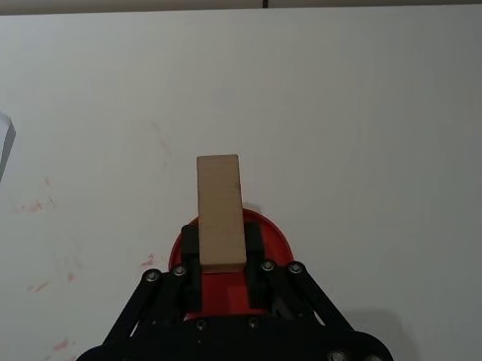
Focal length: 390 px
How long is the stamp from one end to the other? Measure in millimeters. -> 49
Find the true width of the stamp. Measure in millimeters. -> 19
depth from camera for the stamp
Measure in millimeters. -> 163
